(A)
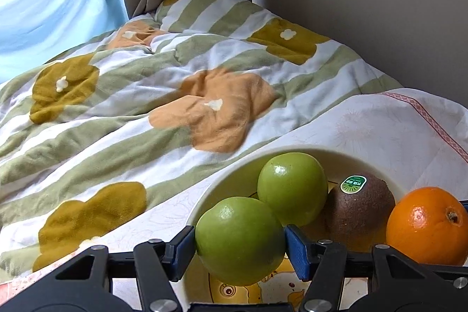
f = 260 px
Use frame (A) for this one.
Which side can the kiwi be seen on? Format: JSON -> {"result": "right"}
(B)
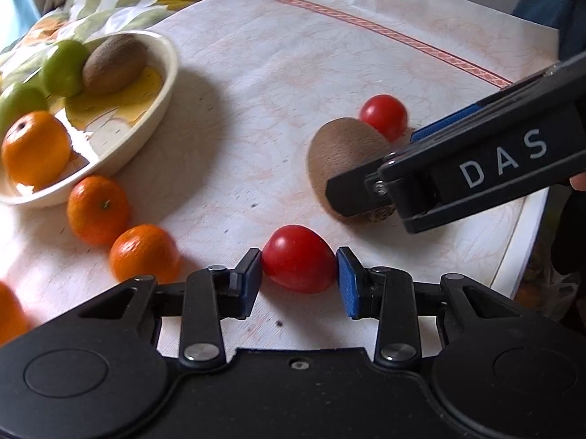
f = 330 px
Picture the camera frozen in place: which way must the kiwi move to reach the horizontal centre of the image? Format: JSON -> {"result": "right"}
